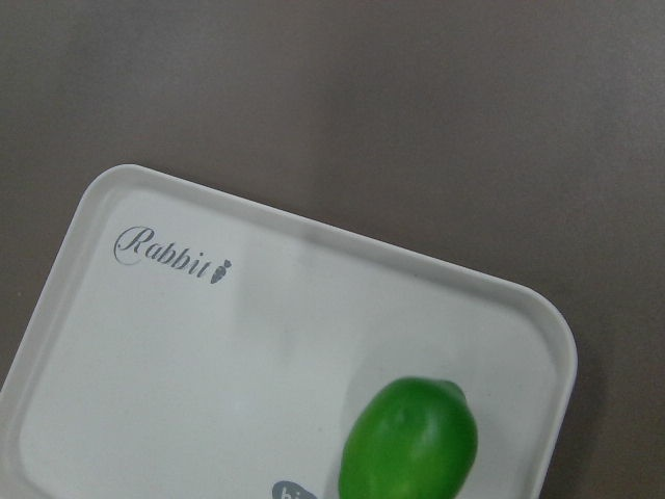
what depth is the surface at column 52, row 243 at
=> I'd say 33.7 centimetres.
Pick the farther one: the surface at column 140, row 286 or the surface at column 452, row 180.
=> The surface at column 140, row 286, it's more distant.
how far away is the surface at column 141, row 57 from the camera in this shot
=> The surface at column 141, row 57 sits about 34.6 centimetres away.
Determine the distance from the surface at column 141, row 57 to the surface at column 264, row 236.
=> approx 17.3 centimetres
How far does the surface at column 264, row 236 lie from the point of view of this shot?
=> 28.8 centimetres from the camera.
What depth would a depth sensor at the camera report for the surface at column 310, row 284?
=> The surface at column 310, row 284 sits about 27.3 centimetres away.
